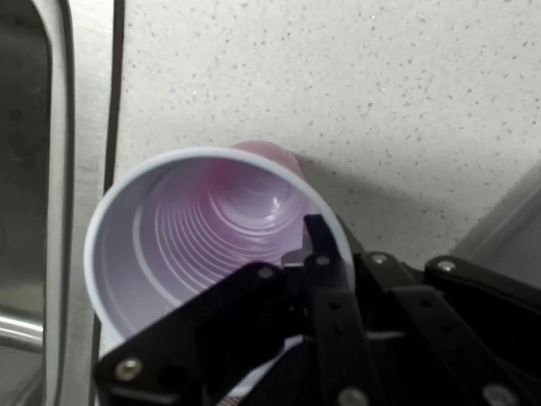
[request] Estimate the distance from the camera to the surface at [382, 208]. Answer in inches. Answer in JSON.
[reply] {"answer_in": 11.8}
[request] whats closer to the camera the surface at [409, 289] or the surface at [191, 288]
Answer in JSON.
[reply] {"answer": "surface at [409, 289]"}
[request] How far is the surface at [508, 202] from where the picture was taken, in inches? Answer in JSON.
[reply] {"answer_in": 11.6}
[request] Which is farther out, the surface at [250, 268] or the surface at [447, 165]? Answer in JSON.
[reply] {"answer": "surface at [447, 165]"}
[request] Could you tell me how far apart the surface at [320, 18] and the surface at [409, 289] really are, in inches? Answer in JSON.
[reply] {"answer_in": 8.0}
